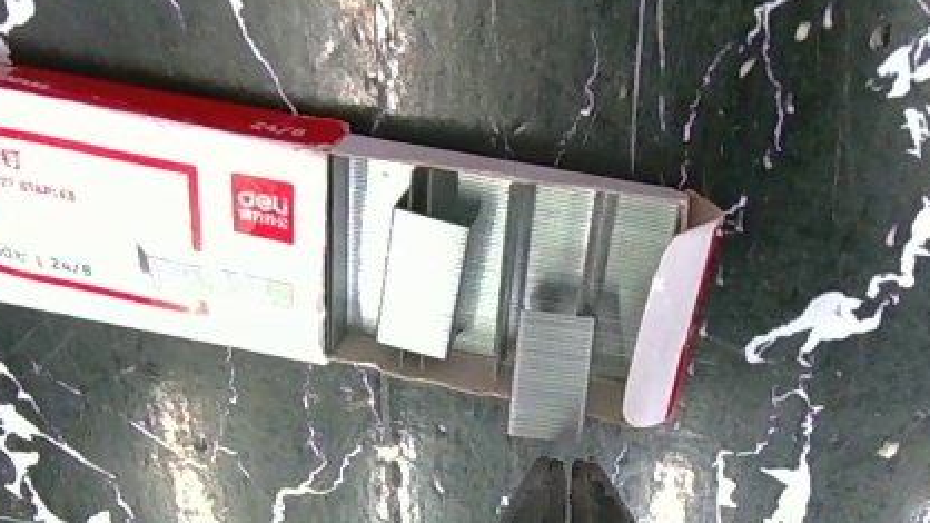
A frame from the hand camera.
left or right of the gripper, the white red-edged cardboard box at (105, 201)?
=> left
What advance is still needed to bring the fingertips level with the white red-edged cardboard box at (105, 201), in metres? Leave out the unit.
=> 0.027
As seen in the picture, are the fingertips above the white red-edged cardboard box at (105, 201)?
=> no
